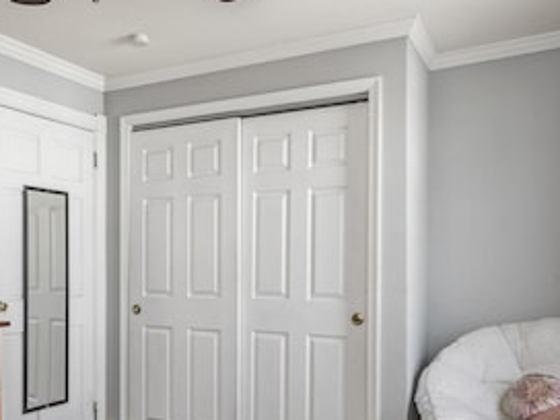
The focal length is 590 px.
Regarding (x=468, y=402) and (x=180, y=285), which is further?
(x=180, y=285)

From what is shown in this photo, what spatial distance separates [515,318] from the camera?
349cm

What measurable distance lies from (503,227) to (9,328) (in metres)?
2.83

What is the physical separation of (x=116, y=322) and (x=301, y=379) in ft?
4.26

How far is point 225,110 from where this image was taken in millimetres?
3556

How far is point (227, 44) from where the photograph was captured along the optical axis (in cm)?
339

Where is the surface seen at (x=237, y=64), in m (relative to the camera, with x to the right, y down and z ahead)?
(-0.27, -0.84, 3.56)

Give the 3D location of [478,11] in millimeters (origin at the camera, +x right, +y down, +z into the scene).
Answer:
(930, -940, 3142)

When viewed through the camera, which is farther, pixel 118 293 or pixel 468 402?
pixel 118 293

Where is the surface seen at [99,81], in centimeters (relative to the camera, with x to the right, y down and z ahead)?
(-119, -83, 382)

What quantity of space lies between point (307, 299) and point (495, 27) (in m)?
1.72

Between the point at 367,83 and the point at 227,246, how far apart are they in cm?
118

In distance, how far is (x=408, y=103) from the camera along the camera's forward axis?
3.21 meters

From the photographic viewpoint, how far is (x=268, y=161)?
11.4 feet

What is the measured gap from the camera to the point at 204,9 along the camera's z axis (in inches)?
114

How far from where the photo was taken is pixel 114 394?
3.68 metres

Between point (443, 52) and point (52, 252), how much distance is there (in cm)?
258

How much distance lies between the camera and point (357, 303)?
321 cm

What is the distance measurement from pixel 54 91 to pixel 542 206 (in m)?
2.88

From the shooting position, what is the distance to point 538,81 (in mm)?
3581
